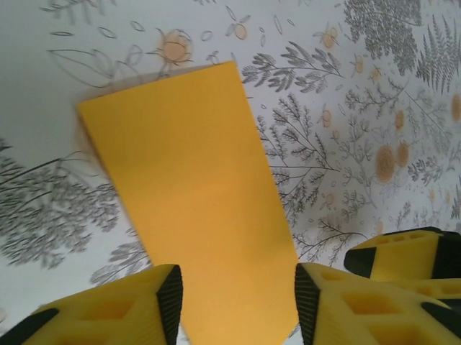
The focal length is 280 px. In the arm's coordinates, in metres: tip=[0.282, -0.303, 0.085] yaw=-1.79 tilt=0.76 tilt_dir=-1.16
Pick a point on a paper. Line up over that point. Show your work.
Paper: pixel (191, 208)
Going straight down, the gripper lands at: (157, 234)
Offset right in the picture ≈ 0.020 m
Offset up in the picture ≈ 0.012 m
Picture right, in the arm's axes = (cos(yaw), sin(yaw)) = (cos(-1.79), sin(-1.79)) = (-0.217, -0.976)
Picture up, in the arm's axes = (-sin(yaw), cos(yaw)) = (0.976, -0.217)
Move = offset right * picture right + offset up * picture up = 0.020 * (-0.217, -0.976) + 0.012 * (0.976, -0.217) = (0.007, -0.022) m
New position = tip + move = (0.282, -0.303) + (0.007, -0.022) = (0.289, -0.325) m
Length of the move = sqrt(0.007^2 + (-0.022)^2) = 0.023 m
Already lined up (within 0.02 m)? 0.023 >= 0.02, so no
